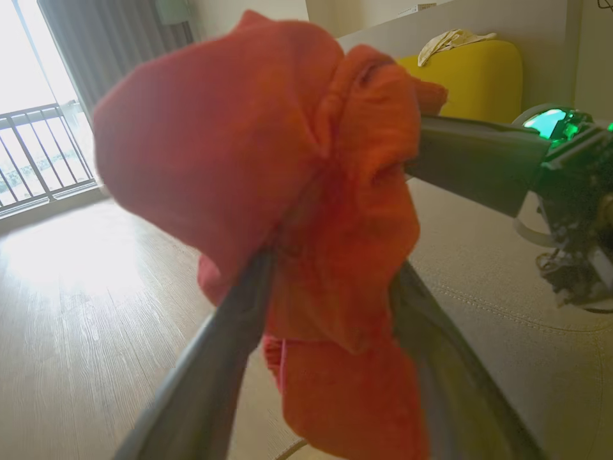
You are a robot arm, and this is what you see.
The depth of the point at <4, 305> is 154 centimetres.
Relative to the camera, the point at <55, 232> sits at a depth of 250 centimetres.
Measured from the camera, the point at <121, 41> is 303 centimetres away.
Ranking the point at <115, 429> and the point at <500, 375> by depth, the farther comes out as the point at <115, 429>.
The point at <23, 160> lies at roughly 289 centimetres from the camera.
